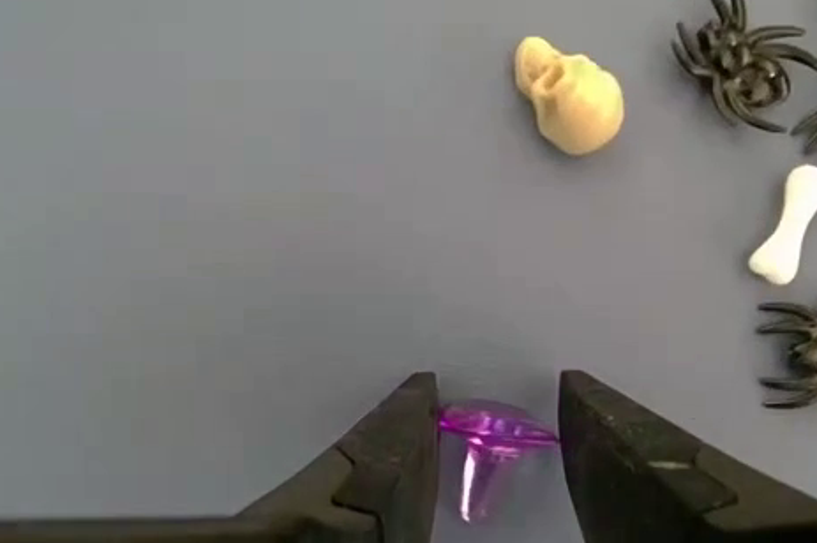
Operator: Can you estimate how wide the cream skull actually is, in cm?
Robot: 1.5 cm
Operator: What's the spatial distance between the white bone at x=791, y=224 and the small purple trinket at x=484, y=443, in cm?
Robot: 7.7 cm
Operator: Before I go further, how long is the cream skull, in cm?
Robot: 2.5 cm
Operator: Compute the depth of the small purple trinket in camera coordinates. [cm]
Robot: 10.8 cm
